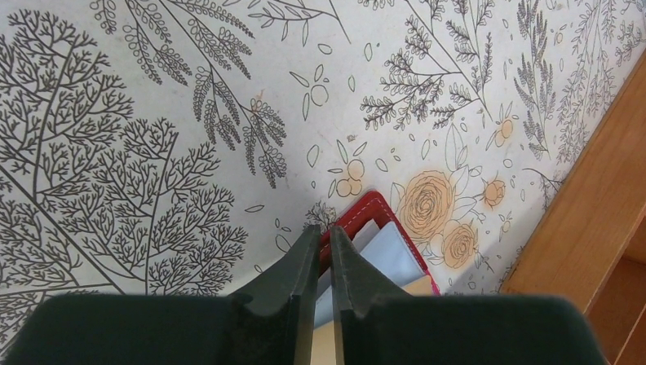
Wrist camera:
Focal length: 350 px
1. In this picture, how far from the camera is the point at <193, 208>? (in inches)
About 4.9 inches.
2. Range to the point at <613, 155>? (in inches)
About 9.2 inches.
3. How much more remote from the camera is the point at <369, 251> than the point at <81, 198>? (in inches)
About 2.1 inches.
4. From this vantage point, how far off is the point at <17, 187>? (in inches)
About 4.0 inches.
